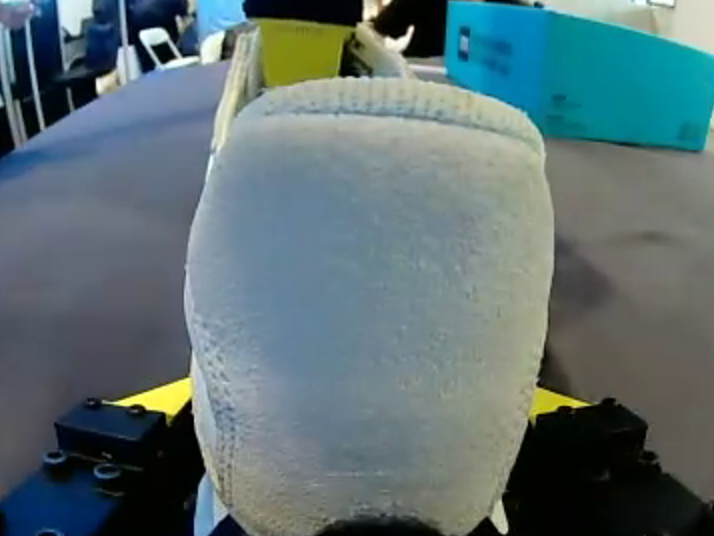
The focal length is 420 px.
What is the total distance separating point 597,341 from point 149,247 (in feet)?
0.806

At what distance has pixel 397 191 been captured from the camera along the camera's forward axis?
6.1 cm

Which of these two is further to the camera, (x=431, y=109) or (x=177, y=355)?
(x=177, y=355)

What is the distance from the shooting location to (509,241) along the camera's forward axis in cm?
6.4

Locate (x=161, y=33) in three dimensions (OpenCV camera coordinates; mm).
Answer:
(-1795, -2091, 3086)

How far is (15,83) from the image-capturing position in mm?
1806

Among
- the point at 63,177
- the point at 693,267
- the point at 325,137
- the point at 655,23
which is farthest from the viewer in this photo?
the point at 655,23

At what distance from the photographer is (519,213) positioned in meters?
0.064

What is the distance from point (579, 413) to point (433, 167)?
66 mm

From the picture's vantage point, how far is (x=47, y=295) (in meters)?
0.188

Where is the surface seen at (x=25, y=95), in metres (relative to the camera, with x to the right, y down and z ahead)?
(-2.110, -1.027, 1.877)

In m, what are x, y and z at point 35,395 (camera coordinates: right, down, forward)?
(-0.136, 0.059, 0.136)

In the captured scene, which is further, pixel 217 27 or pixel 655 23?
pixel 655 23

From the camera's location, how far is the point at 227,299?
0.064 metres

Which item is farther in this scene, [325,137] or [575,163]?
[575,163]

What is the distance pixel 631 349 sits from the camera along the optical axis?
0.165 meters

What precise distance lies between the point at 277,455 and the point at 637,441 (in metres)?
0.073

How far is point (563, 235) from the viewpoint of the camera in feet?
0.810

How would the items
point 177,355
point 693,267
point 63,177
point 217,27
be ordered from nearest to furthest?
point 177,355, point 693,267, point 63,177, point 217,27

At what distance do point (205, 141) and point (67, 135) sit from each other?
0.238 m

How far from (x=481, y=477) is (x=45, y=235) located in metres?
0.303

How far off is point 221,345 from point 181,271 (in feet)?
0.542

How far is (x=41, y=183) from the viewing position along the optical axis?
1.025 feet
